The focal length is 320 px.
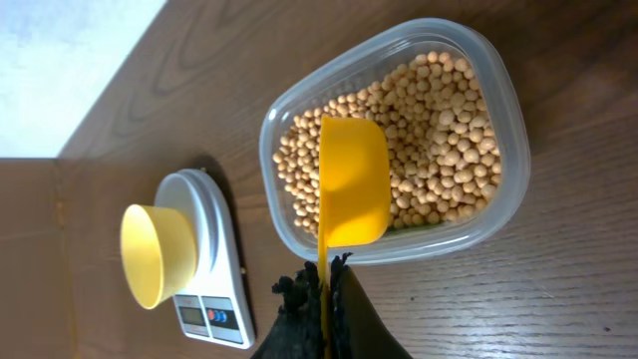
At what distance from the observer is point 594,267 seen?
6.92 inches

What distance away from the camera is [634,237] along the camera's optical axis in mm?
166

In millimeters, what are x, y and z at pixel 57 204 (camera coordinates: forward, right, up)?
(947, -765, -80)

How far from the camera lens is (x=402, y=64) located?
0.19 m

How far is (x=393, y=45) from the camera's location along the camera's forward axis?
0.17m

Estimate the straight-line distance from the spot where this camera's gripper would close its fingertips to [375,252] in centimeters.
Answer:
9.1

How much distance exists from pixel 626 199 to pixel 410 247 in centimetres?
11.5

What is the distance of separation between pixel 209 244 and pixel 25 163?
2.992 feet

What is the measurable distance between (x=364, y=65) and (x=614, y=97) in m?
0.13

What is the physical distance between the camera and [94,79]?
624mm

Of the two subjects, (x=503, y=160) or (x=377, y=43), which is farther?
(x=377, y=43)

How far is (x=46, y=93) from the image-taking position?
0.64 metres

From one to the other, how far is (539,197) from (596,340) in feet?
0.27

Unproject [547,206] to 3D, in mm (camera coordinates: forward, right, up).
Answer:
(188, 136, -17)

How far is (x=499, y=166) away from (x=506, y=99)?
0.118ft

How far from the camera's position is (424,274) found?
23.9cm

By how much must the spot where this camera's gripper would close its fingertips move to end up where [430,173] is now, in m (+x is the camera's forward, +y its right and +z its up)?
(0.087, 0.064, 0.038)

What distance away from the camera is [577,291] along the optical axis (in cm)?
18.1

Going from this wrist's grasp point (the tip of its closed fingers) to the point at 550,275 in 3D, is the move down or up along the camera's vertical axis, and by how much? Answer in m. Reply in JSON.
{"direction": "down", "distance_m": 0.023}

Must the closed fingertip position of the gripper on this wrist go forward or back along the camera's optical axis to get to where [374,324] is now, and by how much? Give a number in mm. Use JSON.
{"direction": "back", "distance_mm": 32}

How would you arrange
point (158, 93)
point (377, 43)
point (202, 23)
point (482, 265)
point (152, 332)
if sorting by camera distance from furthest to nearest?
point (152, 332) > point (158, 93) > point (202, 23) > point (482, 265) > point (377, 43)

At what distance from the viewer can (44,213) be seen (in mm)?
923

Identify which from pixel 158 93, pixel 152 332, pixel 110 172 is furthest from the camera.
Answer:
pixel 110 172

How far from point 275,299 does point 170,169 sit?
26.7cm

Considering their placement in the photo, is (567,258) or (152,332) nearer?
(567,258)

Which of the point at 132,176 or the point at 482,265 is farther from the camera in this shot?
the point at 132,176

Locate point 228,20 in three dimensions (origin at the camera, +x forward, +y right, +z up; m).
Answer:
(0.378, -0.102, 0.185)
